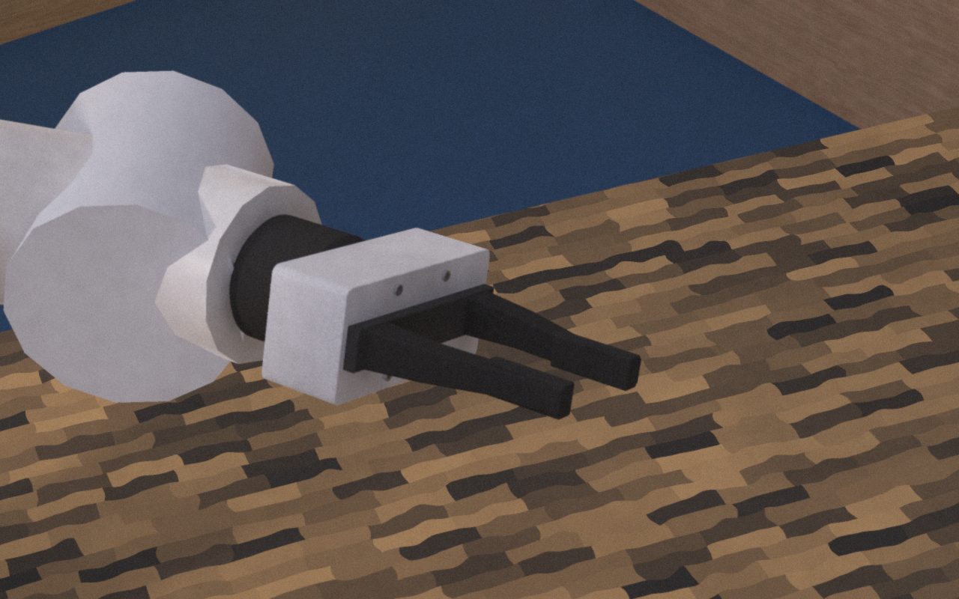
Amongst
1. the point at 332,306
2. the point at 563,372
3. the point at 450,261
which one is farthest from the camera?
the point at 563,372

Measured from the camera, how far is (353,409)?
3.959ft

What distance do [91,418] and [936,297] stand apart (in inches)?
19.96

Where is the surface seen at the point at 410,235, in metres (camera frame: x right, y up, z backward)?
(-0.030, 0.027, -0.905)

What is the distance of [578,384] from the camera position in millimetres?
1219

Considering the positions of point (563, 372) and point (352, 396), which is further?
point (563, 372)

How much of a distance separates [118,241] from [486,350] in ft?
1.332

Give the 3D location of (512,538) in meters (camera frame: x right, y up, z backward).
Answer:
(0.018, -0.126, -1.112)

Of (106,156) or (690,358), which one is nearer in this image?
(106,156)

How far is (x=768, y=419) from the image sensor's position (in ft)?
3.892

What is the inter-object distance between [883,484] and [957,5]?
1890mm

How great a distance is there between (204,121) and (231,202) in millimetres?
68

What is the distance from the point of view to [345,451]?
117.6cm

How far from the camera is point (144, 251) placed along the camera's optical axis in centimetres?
87.9

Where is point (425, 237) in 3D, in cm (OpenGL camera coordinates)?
(-2.3, 2.6, -90.4)

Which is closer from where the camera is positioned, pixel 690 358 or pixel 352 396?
pixel 352 396

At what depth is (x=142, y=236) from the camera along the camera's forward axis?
0.875 m

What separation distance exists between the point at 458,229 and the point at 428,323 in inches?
19.50

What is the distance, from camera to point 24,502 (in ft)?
3.774

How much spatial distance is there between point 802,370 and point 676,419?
8.7 centimetres

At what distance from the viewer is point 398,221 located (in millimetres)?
3008

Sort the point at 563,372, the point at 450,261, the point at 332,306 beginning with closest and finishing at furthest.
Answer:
the point at 332,306 < the point at 450,261 < the point at 563,372

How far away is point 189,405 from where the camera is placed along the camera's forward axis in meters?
1.215
